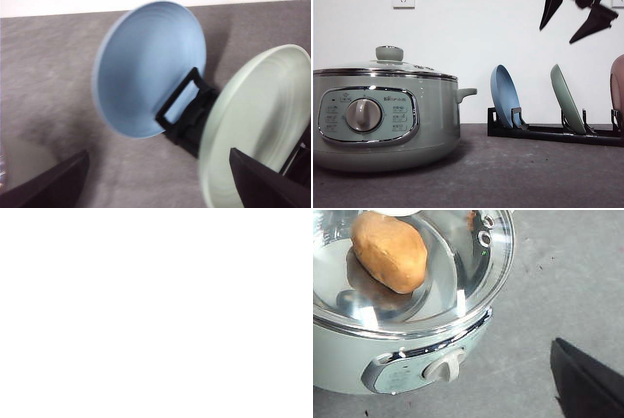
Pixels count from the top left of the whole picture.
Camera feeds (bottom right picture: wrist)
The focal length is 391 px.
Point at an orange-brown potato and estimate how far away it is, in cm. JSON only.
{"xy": [391, 251], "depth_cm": 36.3}
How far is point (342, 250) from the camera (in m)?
0.421
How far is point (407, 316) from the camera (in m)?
0.395
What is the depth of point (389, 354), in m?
0.282
